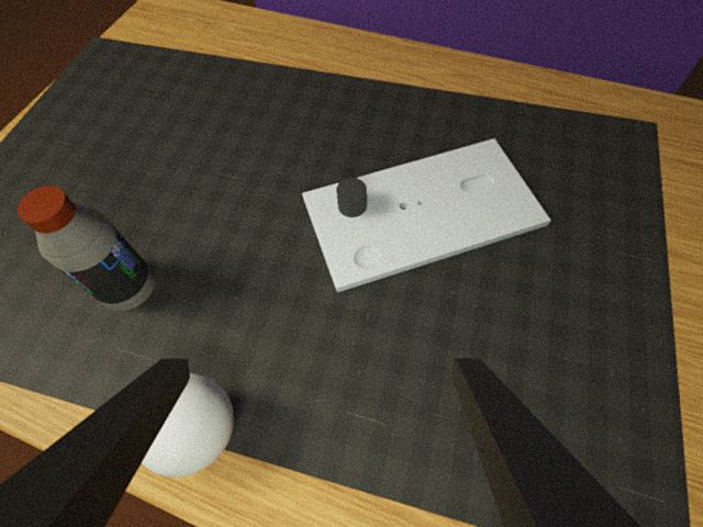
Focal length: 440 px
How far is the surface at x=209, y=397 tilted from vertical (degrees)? ~38°.
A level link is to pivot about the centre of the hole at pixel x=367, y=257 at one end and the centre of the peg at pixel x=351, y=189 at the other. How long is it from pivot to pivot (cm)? ~5.9 cm.
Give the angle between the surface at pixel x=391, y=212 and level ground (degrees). ~0°.
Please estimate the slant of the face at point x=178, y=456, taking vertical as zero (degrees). ~40°.
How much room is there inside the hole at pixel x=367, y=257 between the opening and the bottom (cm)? ~0.4 cm.
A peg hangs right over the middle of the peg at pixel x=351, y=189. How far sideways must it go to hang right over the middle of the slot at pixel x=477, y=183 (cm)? ~12.4 cm.
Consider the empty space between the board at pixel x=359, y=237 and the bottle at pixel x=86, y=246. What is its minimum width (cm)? ~15.1 cm.
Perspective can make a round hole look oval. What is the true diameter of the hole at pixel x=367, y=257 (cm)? ~2.5 cm.
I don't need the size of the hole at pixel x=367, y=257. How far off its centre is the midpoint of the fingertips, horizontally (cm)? ~16.3 cm.
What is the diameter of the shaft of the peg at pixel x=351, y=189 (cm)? ~2.8 cm.
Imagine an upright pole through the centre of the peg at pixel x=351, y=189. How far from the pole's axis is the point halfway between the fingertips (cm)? ~21.9 cm.
